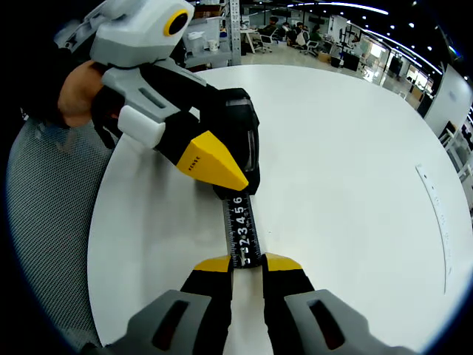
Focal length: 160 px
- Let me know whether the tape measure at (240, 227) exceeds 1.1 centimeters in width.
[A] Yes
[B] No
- A
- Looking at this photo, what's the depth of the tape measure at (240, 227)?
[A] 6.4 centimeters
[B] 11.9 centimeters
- B
